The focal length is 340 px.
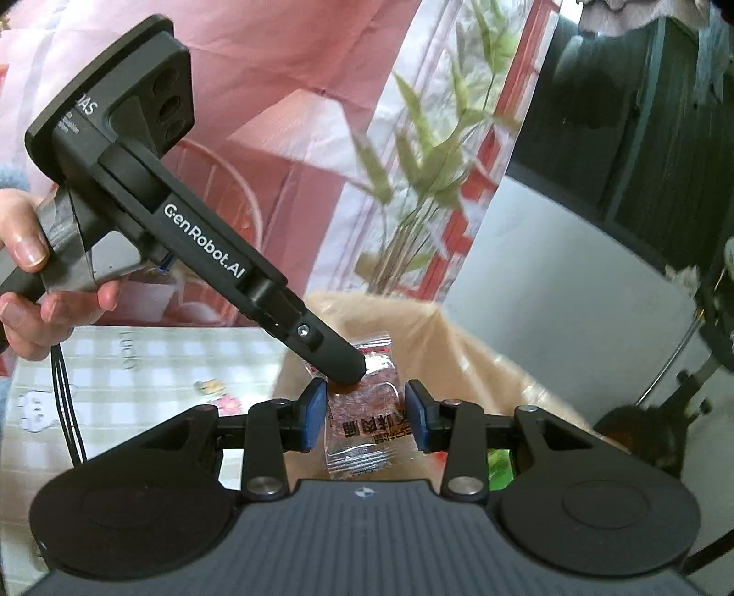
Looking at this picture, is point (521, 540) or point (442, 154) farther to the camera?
point (442, 154)

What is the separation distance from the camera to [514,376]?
0.341 m

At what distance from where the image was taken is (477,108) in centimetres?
61.6

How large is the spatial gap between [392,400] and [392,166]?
55.7cm

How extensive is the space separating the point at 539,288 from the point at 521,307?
96mm

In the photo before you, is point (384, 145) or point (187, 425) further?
point (384, 145)

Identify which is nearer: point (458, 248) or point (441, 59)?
point (441, 59)

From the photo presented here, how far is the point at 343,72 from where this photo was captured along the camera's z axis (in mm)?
468

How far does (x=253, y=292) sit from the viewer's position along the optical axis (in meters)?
0.096

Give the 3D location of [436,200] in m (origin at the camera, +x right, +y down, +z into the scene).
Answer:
(0.153, -0.219, 0.698)

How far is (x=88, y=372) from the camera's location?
34.9 cm

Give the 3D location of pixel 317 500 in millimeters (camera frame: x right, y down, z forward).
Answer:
(-8, 35, 53)

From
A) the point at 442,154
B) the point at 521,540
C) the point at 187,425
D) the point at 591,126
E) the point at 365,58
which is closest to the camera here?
the point at 521,540

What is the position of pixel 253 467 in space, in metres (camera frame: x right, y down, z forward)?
(-0.023, 0.034, 0.062)

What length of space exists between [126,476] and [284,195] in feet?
1.796

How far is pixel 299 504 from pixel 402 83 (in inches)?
25.23

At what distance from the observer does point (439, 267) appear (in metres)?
0.806

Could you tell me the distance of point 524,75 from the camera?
24.28 inches

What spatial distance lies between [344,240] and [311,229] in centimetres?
7.4

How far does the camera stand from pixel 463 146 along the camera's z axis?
25.71 inches

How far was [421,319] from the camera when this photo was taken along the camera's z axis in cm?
39.9

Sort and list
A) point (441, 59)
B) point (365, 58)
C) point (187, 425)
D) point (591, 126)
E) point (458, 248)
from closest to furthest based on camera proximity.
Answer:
point (187, 425) < point (365, 58) < point (441, 59) < point (458, 248) < point (591, 126)

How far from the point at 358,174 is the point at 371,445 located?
54.1 centimetres
